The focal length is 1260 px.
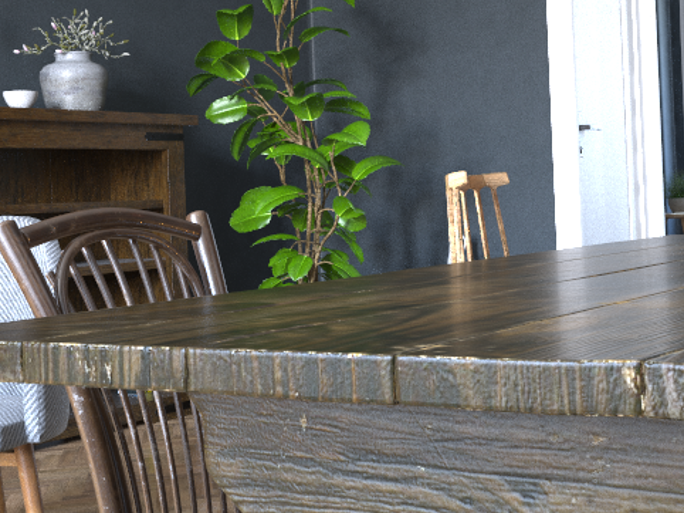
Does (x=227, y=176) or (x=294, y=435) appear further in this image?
(x=227, y=176)

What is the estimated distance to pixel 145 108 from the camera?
17.9 ft

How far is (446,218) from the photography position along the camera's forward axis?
5.93 m

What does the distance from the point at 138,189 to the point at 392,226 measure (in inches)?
56.5

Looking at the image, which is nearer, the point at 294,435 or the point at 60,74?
the point at 294,435

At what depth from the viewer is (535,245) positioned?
5651mm

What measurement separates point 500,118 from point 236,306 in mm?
4676

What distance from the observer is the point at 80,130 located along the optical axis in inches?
182

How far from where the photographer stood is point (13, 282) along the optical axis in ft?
9.81

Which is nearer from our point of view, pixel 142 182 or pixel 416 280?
pixel 416 280

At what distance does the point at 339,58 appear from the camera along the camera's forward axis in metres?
6.25

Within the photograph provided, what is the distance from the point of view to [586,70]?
577 centimetres

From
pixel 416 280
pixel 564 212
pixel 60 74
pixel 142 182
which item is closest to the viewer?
pixel 416 280

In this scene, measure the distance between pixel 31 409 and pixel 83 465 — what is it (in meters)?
1.62

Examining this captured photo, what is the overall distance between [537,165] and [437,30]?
83 centimetres

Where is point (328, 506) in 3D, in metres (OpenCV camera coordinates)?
(-0.01, 0.20, 1.01)

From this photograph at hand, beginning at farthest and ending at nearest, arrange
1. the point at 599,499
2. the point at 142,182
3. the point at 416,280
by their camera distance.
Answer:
the point at 142,182 → the point at 416,280 → the point at 599,499

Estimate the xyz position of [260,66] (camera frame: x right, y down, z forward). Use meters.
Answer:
(-0.39, -0.91, 6.04)

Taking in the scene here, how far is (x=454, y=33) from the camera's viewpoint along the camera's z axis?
19.2ft

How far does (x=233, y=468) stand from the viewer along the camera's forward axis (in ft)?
3.50

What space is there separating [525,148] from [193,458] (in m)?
2.25

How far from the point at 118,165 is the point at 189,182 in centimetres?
51

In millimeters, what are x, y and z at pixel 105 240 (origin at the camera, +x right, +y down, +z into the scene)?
(-280, -20, 1551)
